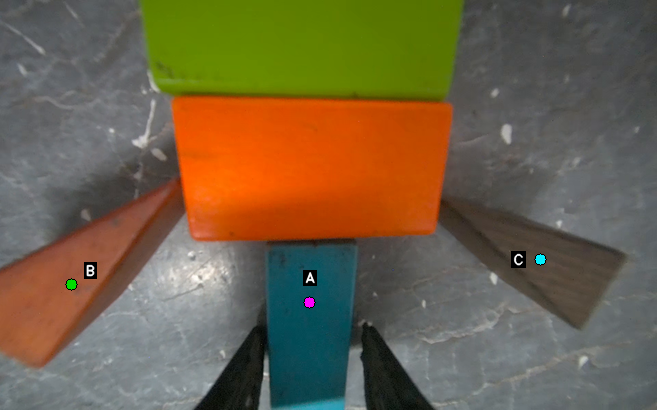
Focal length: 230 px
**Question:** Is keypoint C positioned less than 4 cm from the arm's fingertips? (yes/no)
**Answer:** No

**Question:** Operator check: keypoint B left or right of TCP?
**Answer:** Left

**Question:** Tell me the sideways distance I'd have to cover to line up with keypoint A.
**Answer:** 0.3 cm left

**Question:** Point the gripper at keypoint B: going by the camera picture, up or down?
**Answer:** Up

